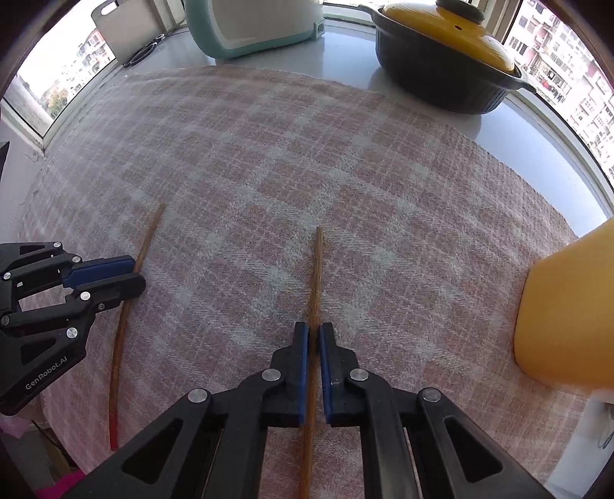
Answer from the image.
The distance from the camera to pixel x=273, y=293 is 13.3 centimeters.
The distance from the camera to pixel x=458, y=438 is 4.9 centimeters.
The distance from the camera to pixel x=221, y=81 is 18.5 centimeters.
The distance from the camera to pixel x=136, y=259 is 14.2 centimeters.
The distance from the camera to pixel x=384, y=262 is 13.4 centimeters.
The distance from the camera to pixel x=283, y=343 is 12.6 centimeters.
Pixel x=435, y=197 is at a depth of 14.2 centimeters.
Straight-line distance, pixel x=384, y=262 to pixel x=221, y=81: 24.9 centimeters.
